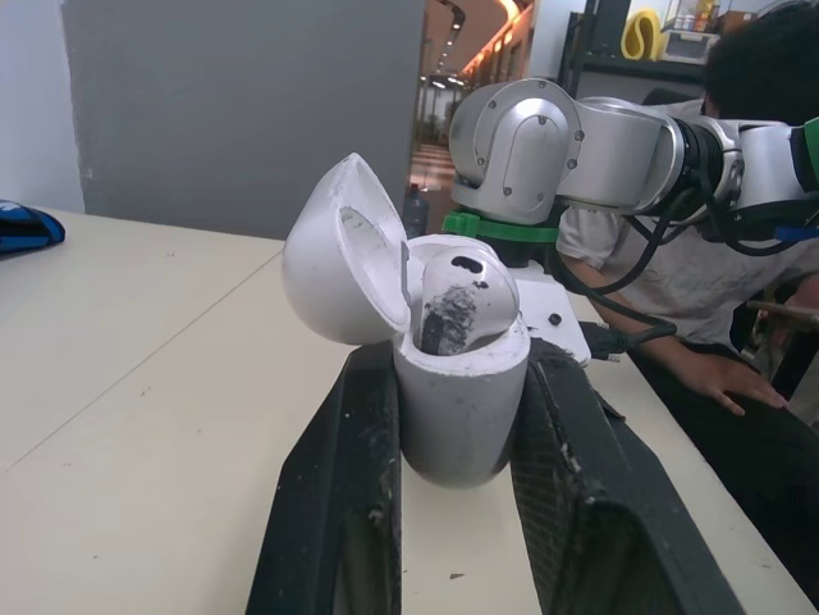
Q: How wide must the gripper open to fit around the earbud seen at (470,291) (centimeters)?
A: 1.4
